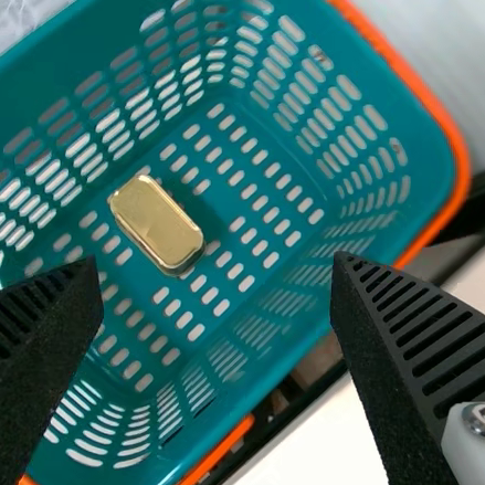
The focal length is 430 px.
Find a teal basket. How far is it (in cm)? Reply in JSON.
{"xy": [278, 124], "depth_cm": 47.2}
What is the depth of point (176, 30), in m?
0.357
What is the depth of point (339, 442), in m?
0.239
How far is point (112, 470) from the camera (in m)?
0.273
